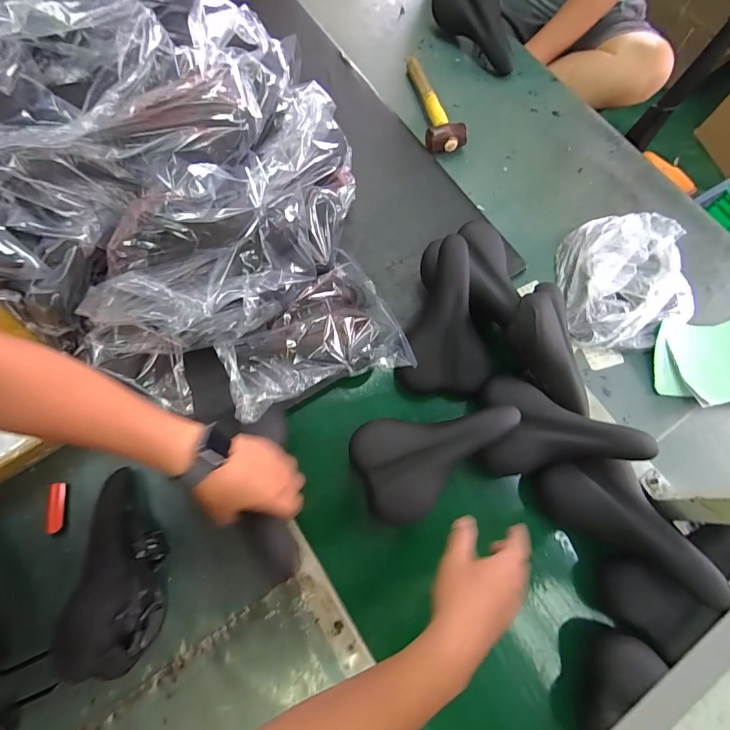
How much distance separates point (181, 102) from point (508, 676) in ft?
3.024

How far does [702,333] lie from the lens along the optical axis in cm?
74.0

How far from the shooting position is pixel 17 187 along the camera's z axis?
0.469 metres

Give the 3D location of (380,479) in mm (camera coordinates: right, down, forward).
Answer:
(22, 168, 576)

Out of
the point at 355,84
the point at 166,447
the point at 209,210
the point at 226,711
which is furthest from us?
the point at 355,84

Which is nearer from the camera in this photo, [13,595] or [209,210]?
[209,210]

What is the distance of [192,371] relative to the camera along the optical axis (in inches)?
26.23

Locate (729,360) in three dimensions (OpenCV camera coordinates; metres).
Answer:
(0.669, -0.008, 0.720)

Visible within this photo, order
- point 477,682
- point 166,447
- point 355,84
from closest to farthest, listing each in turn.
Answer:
1. point 166,447
2. point 477,682
3. point 355,84

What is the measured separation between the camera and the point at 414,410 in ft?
2.330

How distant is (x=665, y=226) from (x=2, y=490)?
1.221 m

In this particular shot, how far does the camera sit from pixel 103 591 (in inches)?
17.92

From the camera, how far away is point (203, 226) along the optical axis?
1.579 ft

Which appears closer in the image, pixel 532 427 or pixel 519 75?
pixel 532 427

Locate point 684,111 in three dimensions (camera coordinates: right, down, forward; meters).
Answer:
(1.518, -1.204, 1.859)

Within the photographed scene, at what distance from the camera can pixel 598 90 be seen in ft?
3.439

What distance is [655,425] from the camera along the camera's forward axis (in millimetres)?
705

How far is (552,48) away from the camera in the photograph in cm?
102.5

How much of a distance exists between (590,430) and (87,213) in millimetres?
773

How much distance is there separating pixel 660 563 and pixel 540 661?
9.03 inches

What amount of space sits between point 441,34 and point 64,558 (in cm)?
135.0

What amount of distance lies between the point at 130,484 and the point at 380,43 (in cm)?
114.4

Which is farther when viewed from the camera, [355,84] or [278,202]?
[355,84]
